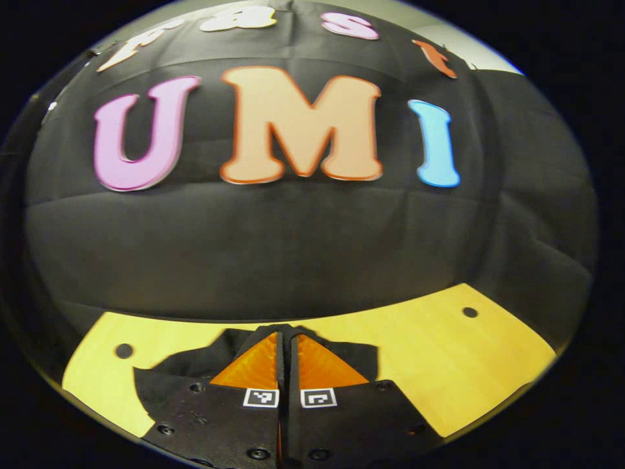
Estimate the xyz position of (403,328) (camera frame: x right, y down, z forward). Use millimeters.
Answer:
(220, 245, 402)

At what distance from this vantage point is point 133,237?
314 millimetres

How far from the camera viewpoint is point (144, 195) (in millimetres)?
303

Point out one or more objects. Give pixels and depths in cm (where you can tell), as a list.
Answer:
- tabletop [123, 350]
- light wooden table [446, 365]
- black buttoned garment [169, 371]: 20.7 cm

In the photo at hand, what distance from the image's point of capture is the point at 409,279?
0.579 meters

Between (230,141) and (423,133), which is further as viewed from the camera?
(423,133)

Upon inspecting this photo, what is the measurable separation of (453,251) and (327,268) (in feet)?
1.617

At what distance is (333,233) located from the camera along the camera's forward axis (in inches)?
18.04

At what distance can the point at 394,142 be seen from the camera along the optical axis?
420mm

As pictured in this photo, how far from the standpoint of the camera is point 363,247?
495 mm

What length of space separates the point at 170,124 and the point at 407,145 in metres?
0.536

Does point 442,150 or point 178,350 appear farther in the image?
point 442,150

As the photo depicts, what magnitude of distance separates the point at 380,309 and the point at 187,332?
48.0cm

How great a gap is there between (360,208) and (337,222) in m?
0.065

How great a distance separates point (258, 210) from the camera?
39.3cm

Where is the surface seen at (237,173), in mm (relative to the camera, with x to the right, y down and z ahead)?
(-136, -130, 350)

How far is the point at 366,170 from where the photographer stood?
1.388 ft
